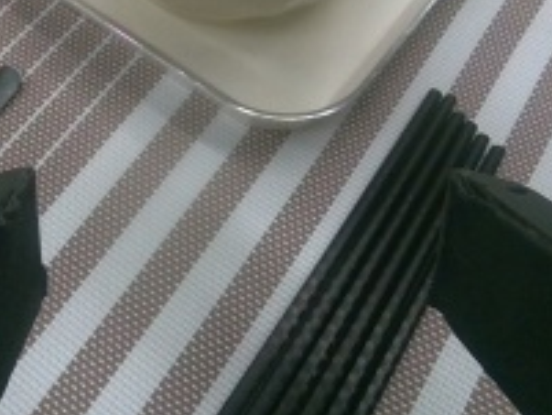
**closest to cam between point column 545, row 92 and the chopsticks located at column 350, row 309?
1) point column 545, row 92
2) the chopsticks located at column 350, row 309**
2

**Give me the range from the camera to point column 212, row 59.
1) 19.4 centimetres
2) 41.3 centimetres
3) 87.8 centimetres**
1

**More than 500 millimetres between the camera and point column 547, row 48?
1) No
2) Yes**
1

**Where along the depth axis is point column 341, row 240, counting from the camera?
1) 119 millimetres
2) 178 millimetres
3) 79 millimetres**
2

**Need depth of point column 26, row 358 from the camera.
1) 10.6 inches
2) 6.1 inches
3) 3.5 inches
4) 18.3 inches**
2

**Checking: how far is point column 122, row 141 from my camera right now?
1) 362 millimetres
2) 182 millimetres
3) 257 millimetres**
2

